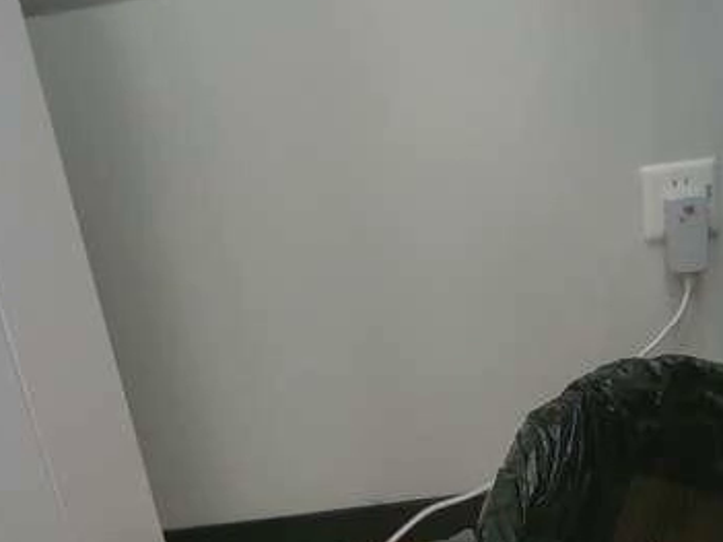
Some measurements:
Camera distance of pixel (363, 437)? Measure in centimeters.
100.3 centimeters.
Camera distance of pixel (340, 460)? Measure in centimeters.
101.4 centimeters.
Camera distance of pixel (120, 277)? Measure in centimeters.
99.8 centimeters.
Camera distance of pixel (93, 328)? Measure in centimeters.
70.8 centimeters.
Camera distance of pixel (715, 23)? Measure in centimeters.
86.4 centimeters.
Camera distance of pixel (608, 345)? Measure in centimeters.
93.9 centimeters.
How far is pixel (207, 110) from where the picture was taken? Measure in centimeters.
94.8 centimeters.
